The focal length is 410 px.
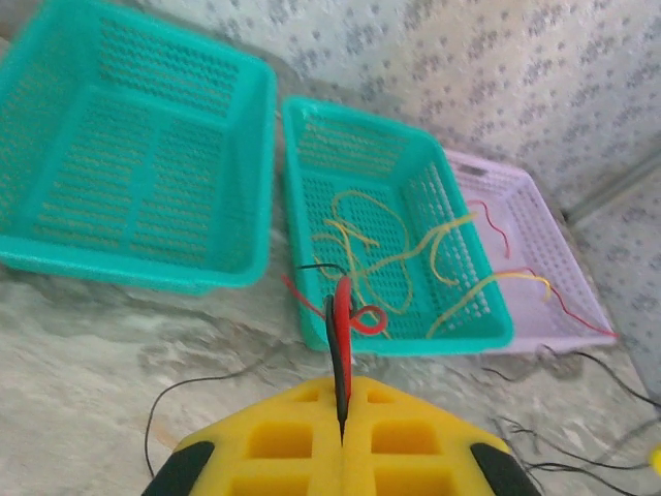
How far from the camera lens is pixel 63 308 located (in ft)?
1.247

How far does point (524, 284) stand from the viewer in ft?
2.302

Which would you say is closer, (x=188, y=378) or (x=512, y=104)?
(x=188, y=378)

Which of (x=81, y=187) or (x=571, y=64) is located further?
(x=571, y=64)

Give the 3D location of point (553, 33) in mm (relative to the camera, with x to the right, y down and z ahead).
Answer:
(321, -317, 591)

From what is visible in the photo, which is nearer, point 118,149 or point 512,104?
point 118,149

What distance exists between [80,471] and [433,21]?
2.138 feet

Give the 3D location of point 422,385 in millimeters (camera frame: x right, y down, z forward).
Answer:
(110, 172, 507)

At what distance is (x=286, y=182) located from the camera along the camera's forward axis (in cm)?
50.2

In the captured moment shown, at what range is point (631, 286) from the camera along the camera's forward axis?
2.692 ft

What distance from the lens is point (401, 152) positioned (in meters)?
0.638

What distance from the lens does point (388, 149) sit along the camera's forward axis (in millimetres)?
631

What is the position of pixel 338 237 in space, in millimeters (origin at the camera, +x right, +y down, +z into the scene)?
(4, -16, 572)

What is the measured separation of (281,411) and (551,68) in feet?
2.420

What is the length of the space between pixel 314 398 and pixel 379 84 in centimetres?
63.6

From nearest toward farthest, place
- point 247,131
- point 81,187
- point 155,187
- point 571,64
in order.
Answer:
point 81,187 < point 155,187 < point 247,131 < point 571,64

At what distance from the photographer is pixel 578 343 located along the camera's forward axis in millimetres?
559

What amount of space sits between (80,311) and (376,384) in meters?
0.394

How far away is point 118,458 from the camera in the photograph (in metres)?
0.338

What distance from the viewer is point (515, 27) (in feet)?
1.901

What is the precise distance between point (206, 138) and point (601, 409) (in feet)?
2.365

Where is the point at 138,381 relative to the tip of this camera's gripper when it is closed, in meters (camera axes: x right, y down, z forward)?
(-0.185, 0.089, 0.282)

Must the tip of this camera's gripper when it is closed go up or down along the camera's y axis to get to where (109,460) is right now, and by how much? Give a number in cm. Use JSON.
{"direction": "down", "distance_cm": 14.2}

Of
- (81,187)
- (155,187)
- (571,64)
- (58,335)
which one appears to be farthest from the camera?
(571,64)

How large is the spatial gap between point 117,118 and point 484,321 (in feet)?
1.744

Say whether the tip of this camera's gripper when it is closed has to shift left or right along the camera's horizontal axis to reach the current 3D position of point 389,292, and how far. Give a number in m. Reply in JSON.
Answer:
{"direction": "right", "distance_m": 0.073}

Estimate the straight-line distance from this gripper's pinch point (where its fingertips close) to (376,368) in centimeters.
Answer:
41.7
